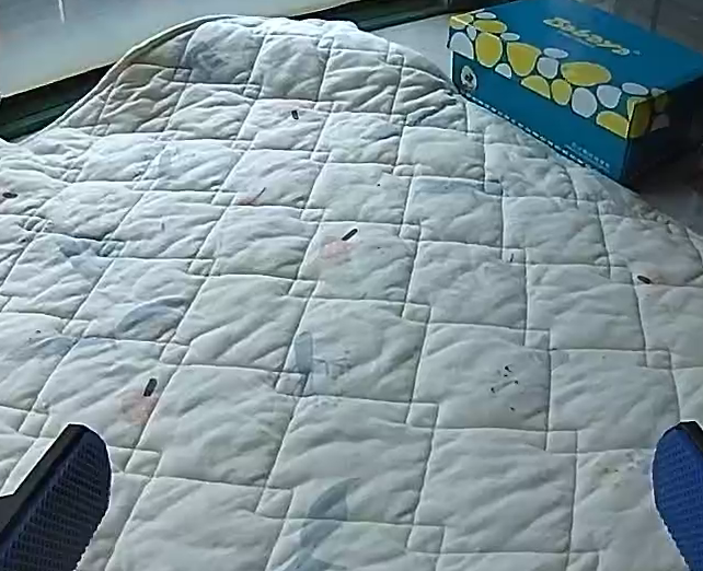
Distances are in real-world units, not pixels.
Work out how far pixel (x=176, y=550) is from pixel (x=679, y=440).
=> approximately 10.5 inches
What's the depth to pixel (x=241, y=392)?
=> approximately 15.0 inches
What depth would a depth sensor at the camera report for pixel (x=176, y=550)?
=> approximately 12.0 inches
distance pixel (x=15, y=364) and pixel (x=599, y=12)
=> approximately 24.1 inches
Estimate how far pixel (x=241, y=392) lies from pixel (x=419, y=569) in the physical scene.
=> approximately 5.7 inches
